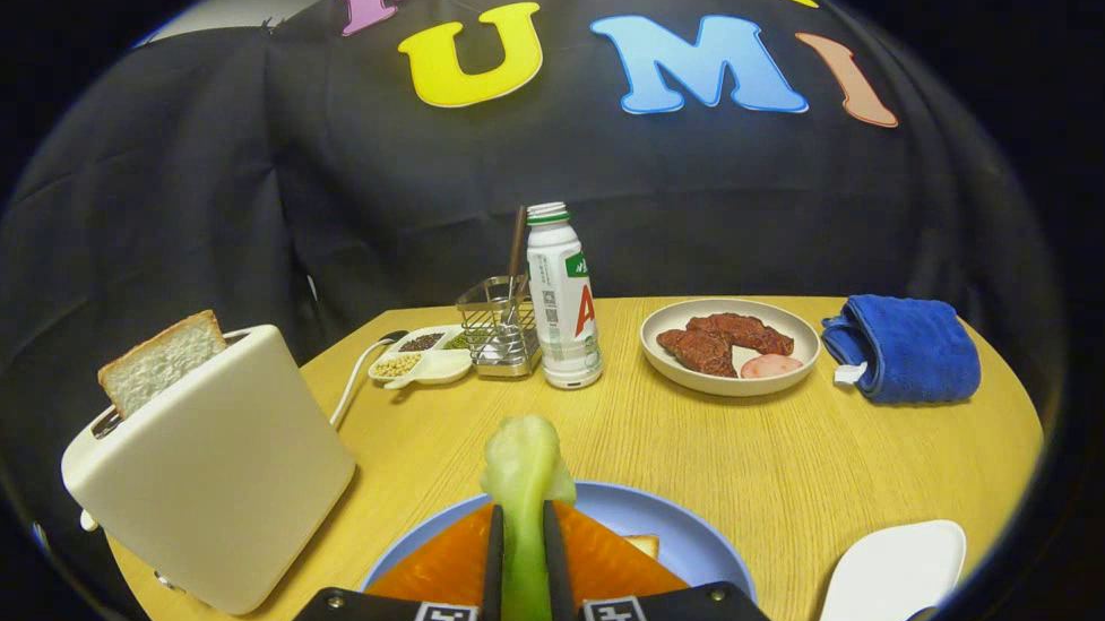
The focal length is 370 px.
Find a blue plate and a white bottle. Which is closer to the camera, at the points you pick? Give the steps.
Blue plate: pixel (699, 557), depth ≈ 15.4 cm
White bottle: pixel (563, 302), depth ≈ 33.5 cm
Comparison: 15.4 < 33.5
Closer to the camera: blue plate
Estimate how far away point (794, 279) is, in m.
0.511
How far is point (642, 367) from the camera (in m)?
0.388
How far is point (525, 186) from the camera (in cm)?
59.9
